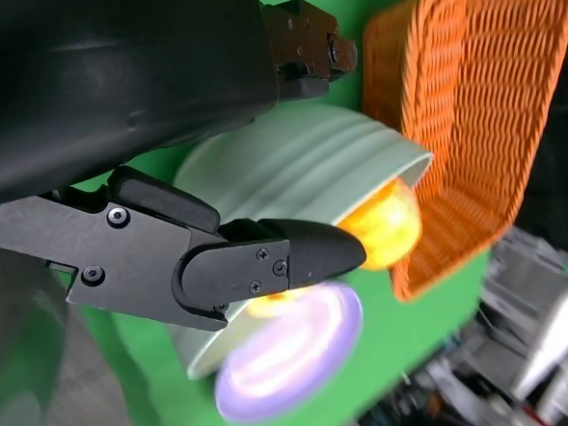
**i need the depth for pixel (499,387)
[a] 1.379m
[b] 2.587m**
b

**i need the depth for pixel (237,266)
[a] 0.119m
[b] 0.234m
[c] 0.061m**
a

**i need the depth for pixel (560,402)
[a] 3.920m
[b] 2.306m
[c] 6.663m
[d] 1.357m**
b

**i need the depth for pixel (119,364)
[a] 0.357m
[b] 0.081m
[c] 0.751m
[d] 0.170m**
a

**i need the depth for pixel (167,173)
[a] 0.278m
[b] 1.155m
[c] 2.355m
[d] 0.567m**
a

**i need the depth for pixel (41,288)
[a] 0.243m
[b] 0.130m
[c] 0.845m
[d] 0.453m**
d

